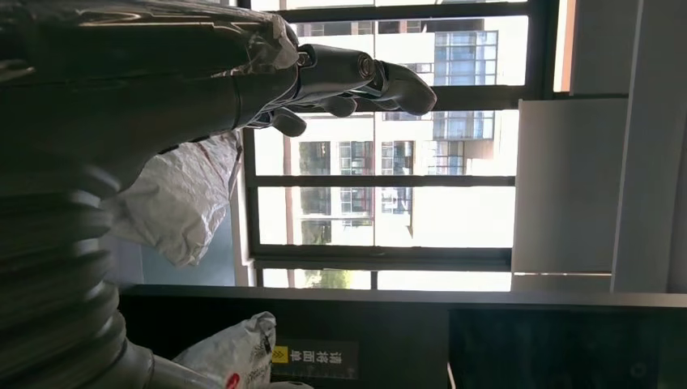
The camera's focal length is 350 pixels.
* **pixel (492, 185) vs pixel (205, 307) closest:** pixel (205, 307)
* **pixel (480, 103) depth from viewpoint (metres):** 1.9
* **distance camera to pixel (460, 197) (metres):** 2.0
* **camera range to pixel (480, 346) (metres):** 0.4
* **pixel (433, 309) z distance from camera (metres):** 0.4
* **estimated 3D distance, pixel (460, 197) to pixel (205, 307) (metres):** 1.8
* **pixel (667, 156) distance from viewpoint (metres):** 1.5
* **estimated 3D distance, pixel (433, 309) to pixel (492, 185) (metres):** 1.8
